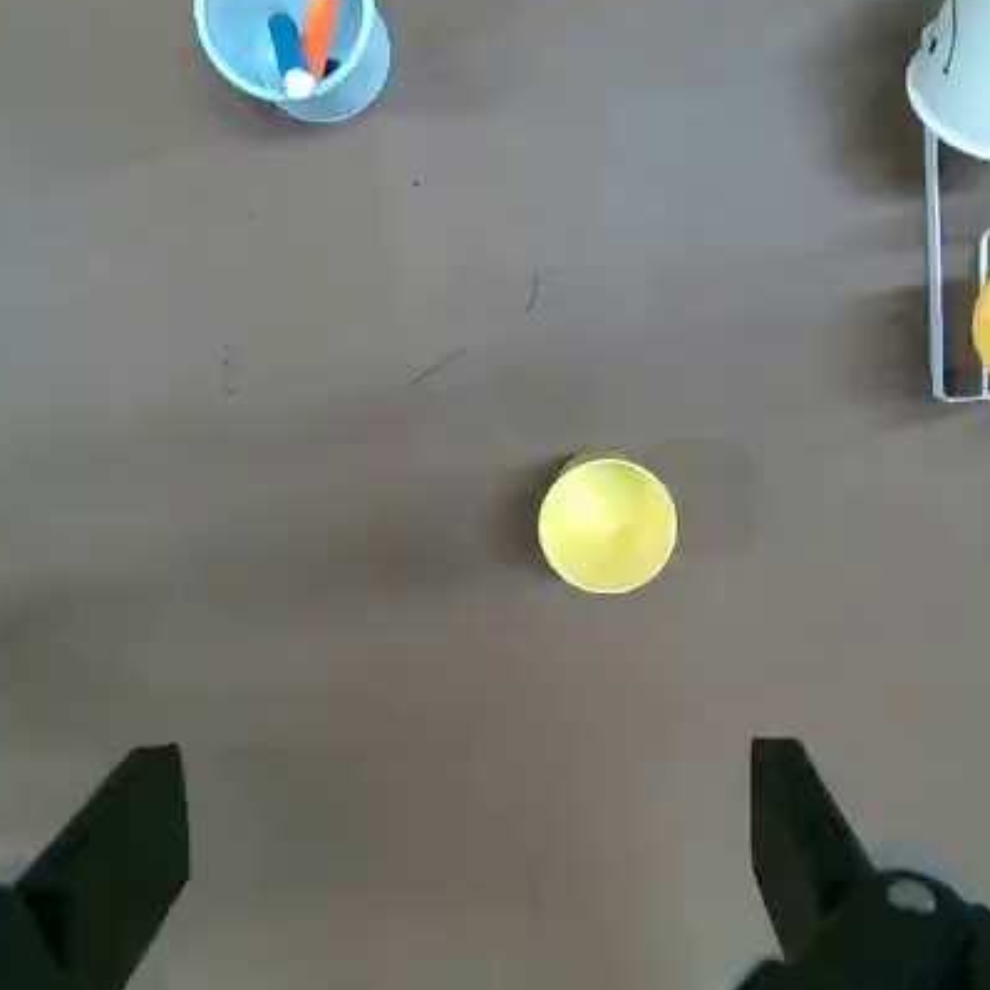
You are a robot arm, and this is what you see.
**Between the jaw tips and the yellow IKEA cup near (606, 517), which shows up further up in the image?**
In the image, the yellow IKEA cup near (606, 517) appears further up.

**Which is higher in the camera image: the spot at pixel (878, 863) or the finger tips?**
In the camera image, the finger tips appear higher than the spot at pixel (878, 863).

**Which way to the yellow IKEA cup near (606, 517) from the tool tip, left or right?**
Confirmed: right.

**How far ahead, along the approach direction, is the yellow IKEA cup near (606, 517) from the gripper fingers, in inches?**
That'd be 15.0in.

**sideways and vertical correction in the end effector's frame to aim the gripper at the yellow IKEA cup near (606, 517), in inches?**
Go 2.0in right and 2.0in down.

